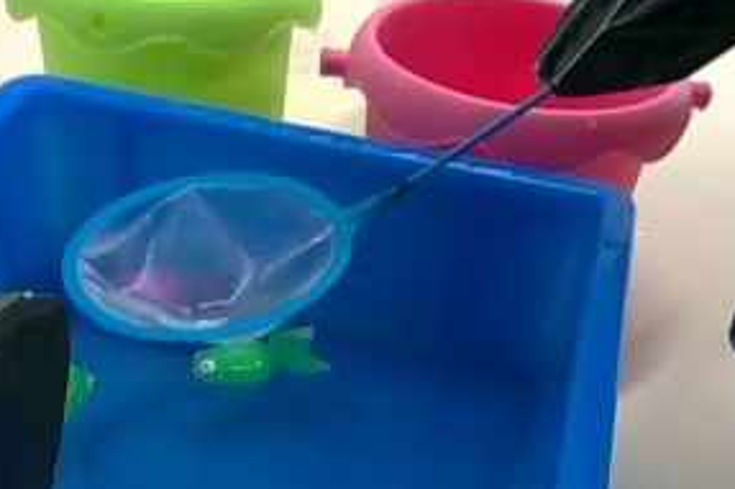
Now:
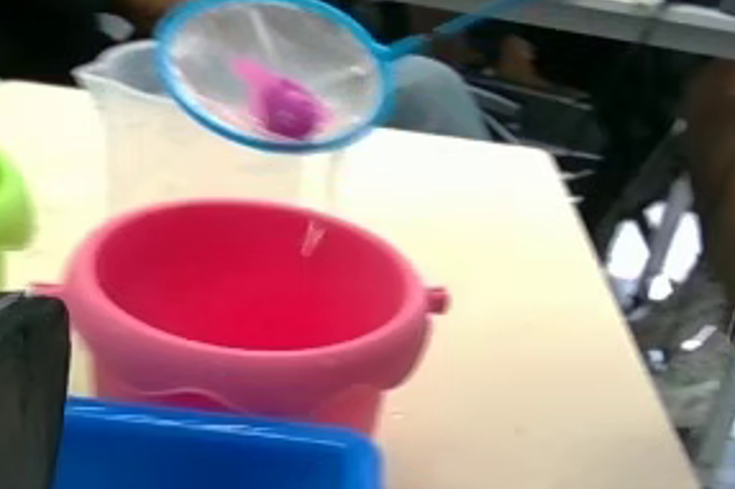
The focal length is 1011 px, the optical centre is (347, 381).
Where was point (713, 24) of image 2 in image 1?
out of view
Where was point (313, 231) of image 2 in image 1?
hidden
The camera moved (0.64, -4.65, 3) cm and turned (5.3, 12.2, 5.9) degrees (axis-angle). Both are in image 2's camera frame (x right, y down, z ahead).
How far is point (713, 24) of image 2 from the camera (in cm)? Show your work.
In image 1: out of view, so can't triangulate
Depth by eye ~ 112.0 cm
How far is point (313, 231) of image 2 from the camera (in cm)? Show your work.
In image 1: hidden, so can't triangulate
Depth by eye ~ 34.8 cm
